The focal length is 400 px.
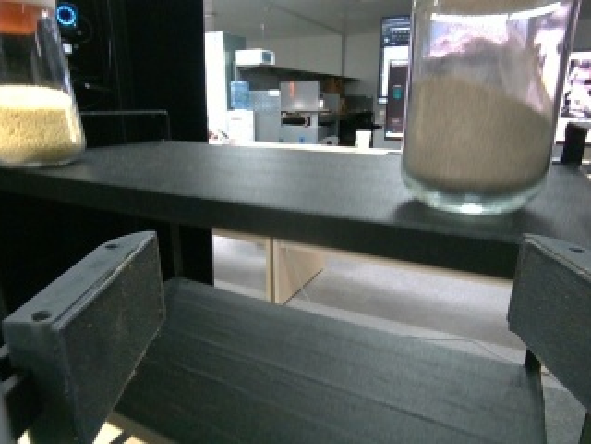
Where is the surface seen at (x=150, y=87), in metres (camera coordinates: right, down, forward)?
(-0.506, -0.468, 1.401)

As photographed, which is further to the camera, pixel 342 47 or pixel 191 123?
pixel 342 47

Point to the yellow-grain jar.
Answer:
[24,87]

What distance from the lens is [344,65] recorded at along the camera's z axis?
20.268 feet

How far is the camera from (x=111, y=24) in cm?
132.3

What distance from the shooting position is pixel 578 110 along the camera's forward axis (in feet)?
4.53

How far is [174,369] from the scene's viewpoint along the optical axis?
0.29m

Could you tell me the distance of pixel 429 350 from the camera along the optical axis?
0.31m

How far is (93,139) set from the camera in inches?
53.28

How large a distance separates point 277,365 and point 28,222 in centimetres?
122.6

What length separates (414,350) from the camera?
1.018 ft

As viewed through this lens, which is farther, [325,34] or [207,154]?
[325,34]

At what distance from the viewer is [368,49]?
6018 millimetres

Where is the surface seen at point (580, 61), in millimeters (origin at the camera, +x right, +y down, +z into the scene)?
(970, -543, 1351)

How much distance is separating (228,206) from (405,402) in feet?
0.56

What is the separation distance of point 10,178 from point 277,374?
9.46 inches

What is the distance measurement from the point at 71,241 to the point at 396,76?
1369mm

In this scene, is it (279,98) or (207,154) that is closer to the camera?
(207,154)
